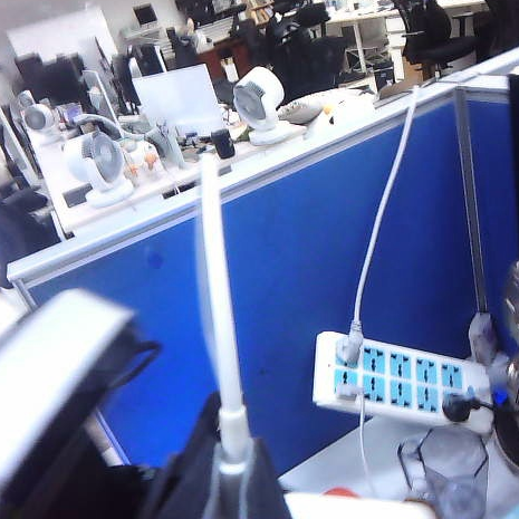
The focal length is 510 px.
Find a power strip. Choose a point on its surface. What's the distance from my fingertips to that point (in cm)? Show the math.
Where the fingertips would meet: at (233, 447), depth ≈ 9.6 cm
Power strip: at (404, 382), depth ≈ 70.1 cm
Ahead = object depth - fingertip depth = 70.1 - 9.6 = 60.5 cm
Right of the fingertips ≈ 17.9 cm
Down from the fingertips ≈ 14.6 cm
Straight-line distance = √(ahead² + right² + down²) = √(60.5² + 17.9² + 14.6²) = 64.8 cm
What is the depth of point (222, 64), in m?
6.06
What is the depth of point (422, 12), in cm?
398.0
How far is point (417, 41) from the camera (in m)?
4.04
